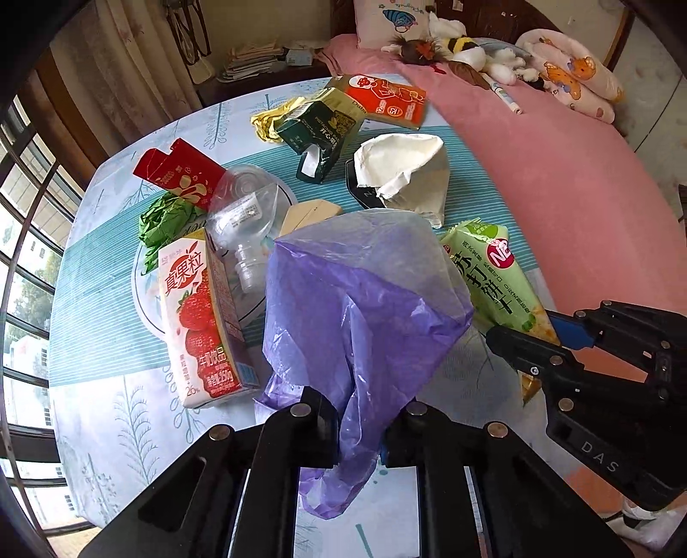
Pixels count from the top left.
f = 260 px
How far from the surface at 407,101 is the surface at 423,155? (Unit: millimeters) Looks like 207 mm.
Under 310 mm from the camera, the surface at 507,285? Yes
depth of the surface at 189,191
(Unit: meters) 0.201 m or so.
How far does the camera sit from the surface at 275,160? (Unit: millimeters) That's 274 mm.
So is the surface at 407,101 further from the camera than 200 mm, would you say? Yes
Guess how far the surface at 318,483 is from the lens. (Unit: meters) Close to 0.084 m.
